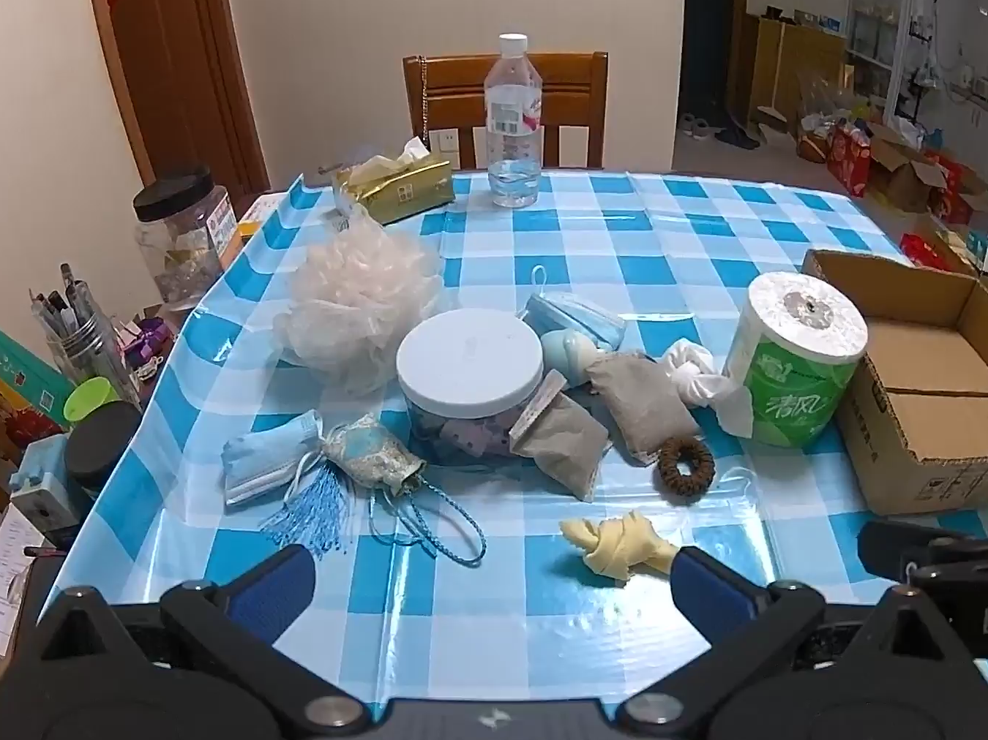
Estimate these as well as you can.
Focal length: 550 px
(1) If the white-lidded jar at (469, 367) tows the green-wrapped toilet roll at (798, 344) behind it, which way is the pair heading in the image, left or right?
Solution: left
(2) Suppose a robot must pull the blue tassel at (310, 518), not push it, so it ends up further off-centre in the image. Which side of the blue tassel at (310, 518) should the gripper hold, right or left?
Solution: left
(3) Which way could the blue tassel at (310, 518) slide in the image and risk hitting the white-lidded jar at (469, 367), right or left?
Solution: right
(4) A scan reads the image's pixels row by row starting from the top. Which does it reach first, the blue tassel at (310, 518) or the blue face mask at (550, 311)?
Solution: the blue face mask
